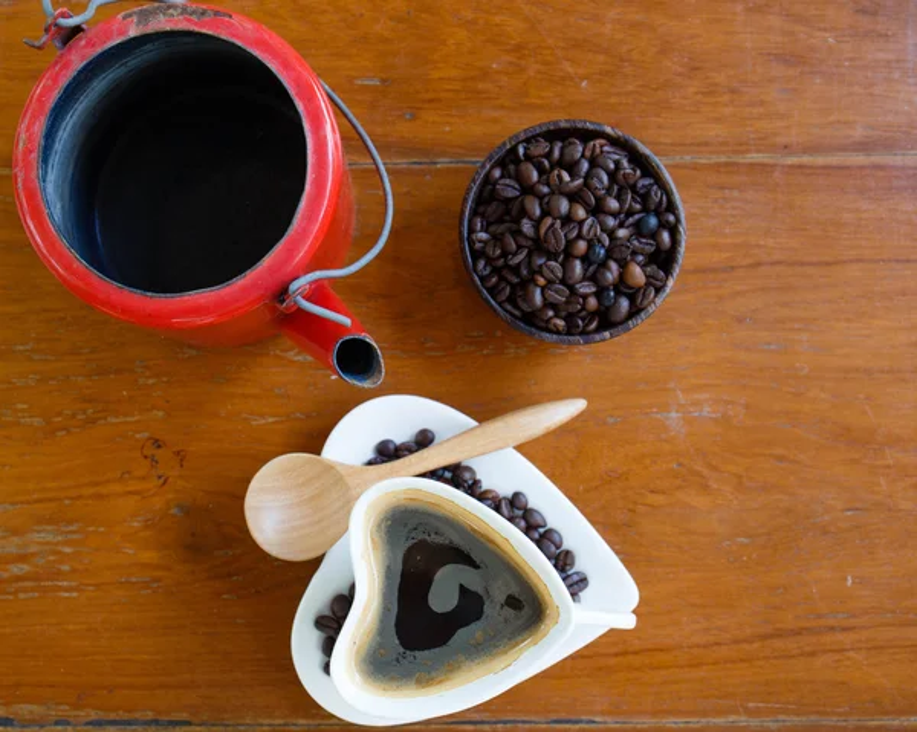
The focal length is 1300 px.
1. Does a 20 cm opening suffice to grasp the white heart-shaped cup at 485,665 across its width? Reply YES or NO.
YES
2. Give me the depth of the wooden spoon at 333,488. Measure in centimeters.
55.4 cm
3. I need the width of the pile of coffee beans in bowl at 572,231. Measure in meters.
0.094 m
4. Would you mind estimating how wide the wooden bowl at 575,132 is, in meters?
0.095 m
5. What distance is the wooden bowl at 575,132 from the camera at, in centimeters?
56.0 cm
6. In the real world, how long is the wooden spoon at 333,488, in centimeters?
15.3 cm
